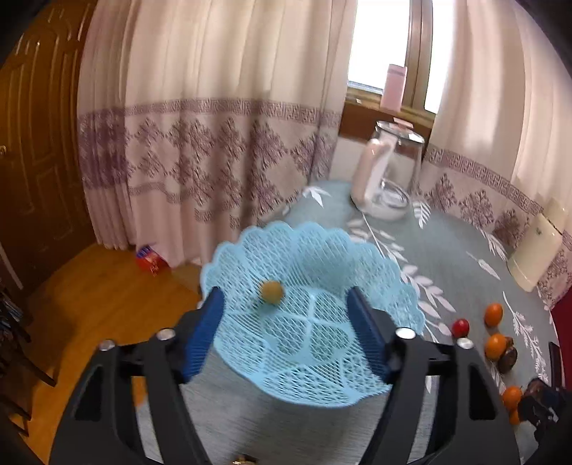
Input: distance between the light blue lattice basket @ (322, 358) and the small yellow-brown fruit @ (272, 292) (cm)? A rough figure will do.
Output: 9
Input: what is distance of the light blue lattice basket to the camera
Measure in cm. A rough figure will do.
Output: 19
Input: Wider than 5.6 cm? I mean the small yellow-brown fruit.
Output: no
